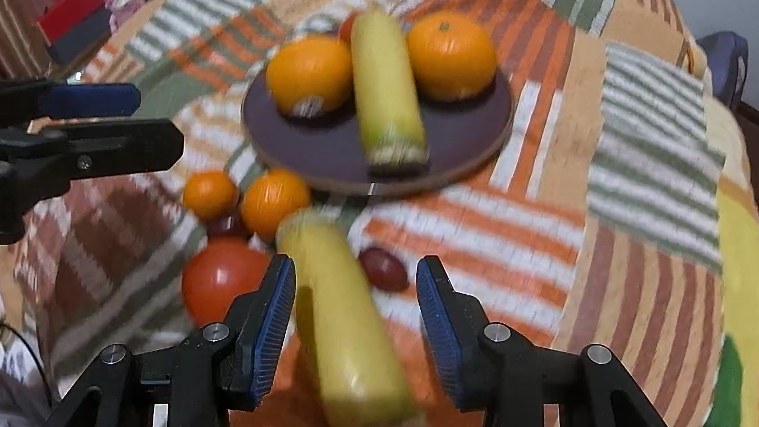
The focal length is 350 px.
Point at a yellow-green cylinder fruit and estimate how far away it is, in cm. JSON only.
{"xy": [388, 87], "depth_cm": 19.1}
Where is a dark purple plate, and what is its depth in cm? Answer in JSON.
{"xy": [482, 139], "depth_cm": 19.8}
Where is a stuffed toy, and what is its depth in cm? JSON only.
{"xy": [121, 4], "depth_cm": 73.1}
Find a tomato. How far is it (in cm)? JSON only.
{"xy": [223, 279], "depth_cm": 13.3}
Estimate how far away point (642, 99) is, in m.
0.218
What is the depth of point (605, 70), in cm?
23.6
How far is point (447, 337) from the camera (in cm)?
7.8
